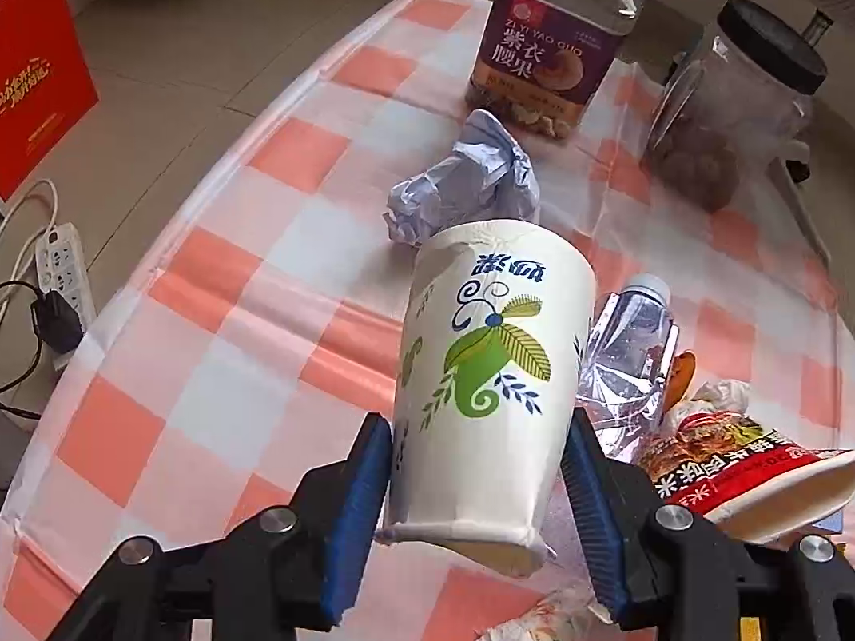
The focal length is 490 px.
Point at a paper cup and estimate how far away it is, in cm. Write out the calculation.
Location: (501, 293)
Edges: (399, 375), (572, 409)
Size in pixels = √((572 - 399)² + (409 - 375)²) = 176 px
Actual size ≈ 4.1 cm
Depth = focal length × actual size / size in pixels = 490 × 4.1 / 176 = 11.4 cm
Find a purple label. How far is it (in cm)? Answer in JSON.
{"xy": [541, 55], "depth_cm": 30.8}
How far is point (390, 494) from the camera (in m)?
0.104
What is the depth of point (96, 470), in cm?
19.6
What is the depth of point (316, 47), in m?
0.763
